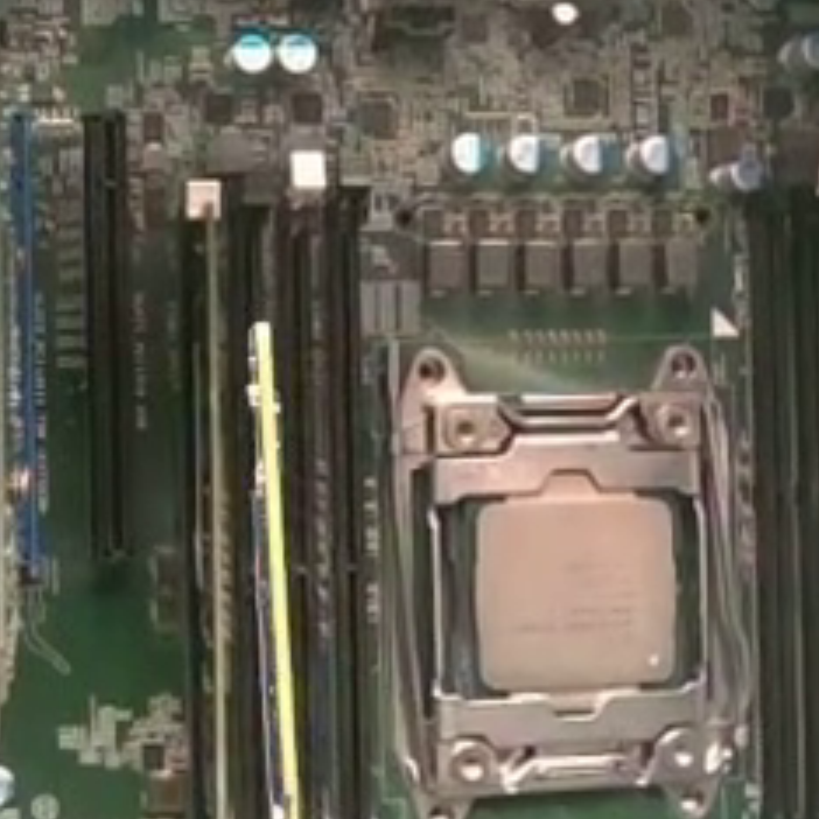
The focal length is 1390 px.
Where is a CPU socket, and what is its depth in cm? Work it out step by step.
Pixel: (568, 638)
Edges: (546, 397), (578, 788)
Span in pixels = √((578 - 546)² + (788 - 397)²) = 392 px
Actual span ≈ 8.3 cm
Distance from the camera = focal length × actual span / span in pixels = 1390 × 8.3 / 392 = 29.4 cm
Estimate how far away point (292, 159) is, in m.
0.275
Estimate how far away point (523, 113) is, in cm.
29.7
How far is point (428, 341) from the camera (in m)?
0.294
